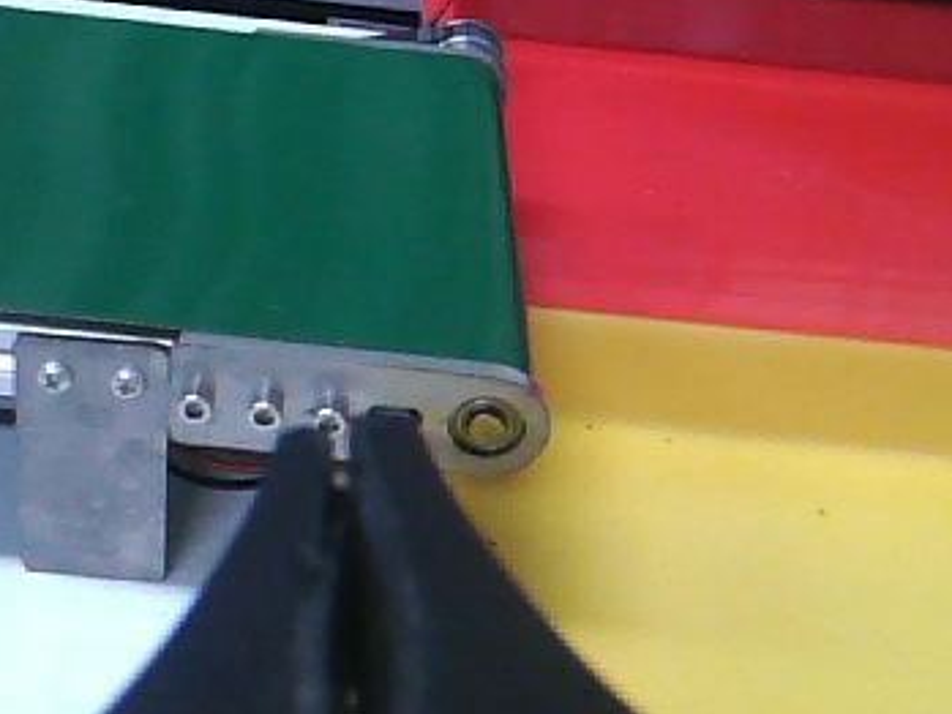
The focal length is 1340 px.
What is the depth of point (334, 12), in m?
0.604
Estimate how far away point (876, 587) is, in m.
0.332
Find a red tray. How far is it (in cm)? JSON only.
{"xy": [746, 153], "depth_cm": 51.8}
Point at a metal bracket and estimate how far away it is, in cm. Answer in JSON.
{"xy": [91, 396], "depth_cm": 29.1}
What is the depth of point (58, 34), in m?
0.404
